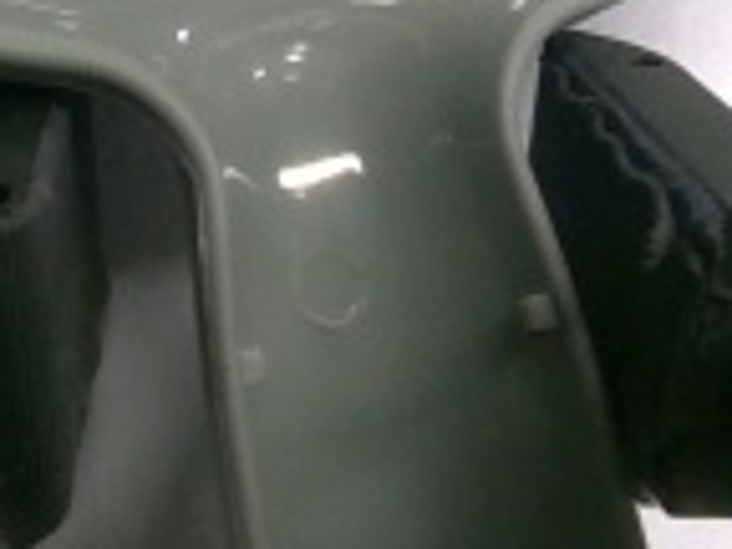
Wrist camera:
Quick one: depth of pixel (x=2, y=358)? Measure in millimeters.
71 millimeters
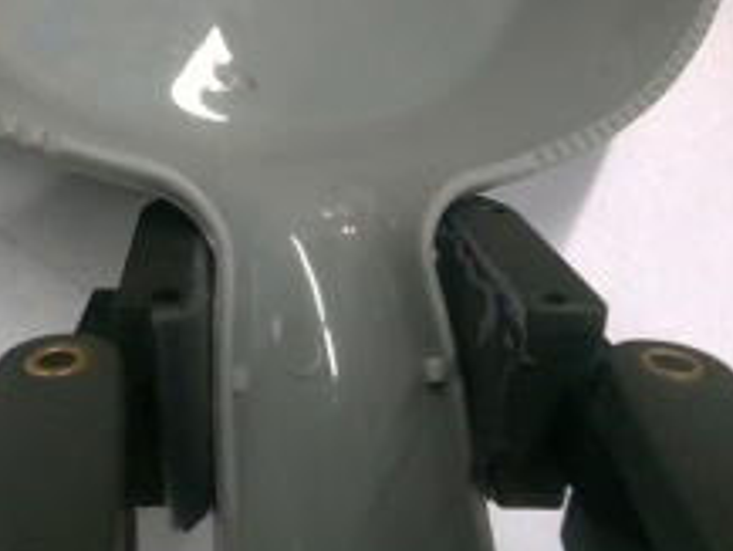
Quick one: depth of pixel (x=694, y=18)? Measure in millimeters.
116 millimeters
